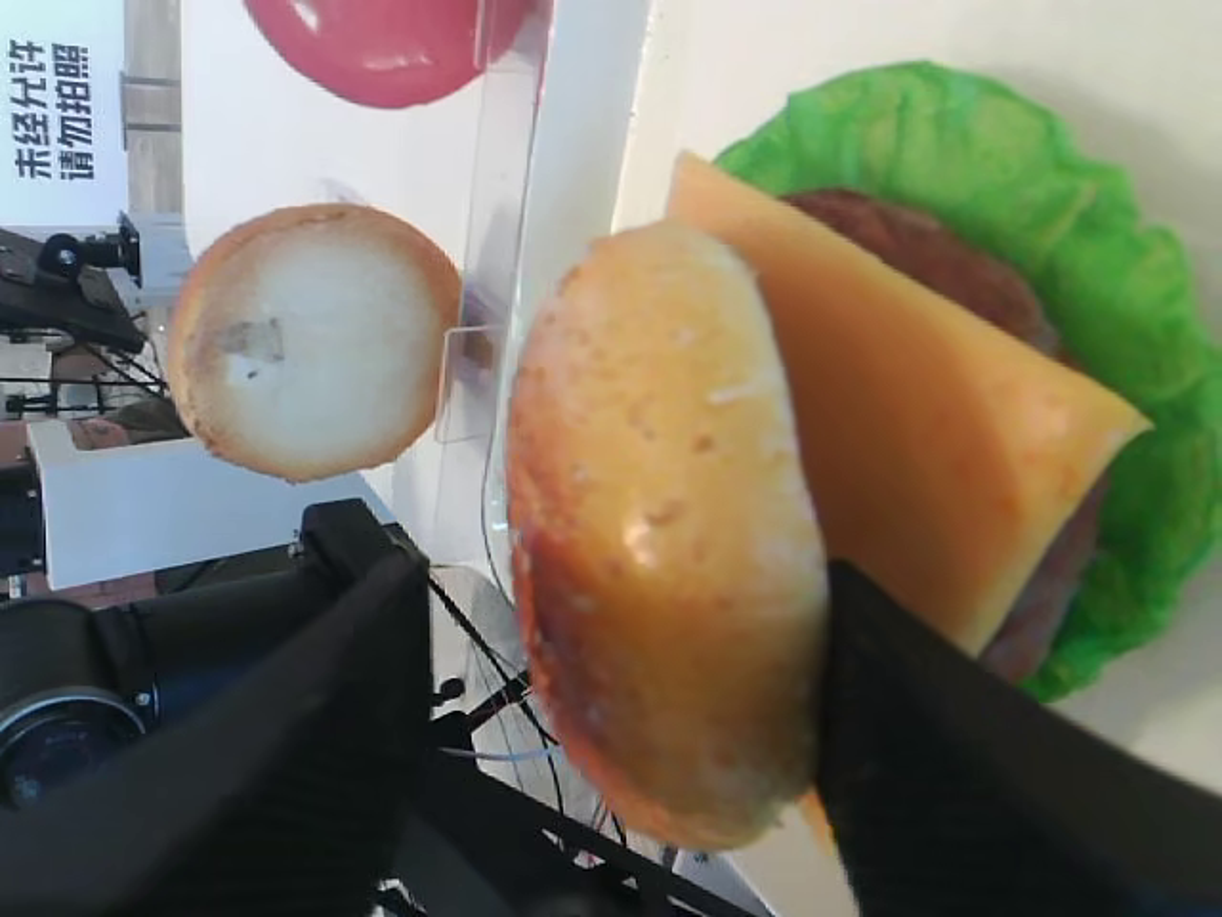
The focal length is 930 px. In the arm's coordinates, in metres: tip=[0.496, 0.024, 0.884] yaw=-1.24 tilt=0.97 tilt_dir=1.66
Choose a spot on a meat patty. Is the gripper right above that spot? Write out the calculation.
Meat patty: pixel (902, 237)
Where the gripper would land: (612, 620)
Offset right in the picture ~ 0.002 m
Offset up in the picture ~ 0.050 m
Picture right, in the arm's axes = (cos(yaw), sin(yaw)) = (cos(-1.24), sin(-1.24)) = (0.325, -0.946)
Picture up, in the arm's axes = (-sin(yaw), cos(yaw)) = (0.946, 0.325)
Move = offset right * picture right + offset up * picture up = 0.002 * (0.325, -0.946) + 0.050 * (0.946, 0.325) = (0.048, 0.014) m
New position = tip + move = (0.496, 0.024) + (0.048, 0.014) = (0.544, 0.038) m
Distance to move = sqrt(0.048**2 + 0.014**2) = 0.050 m
Lined up (within 0.02 m)? 0.050 >= 0.02, so no
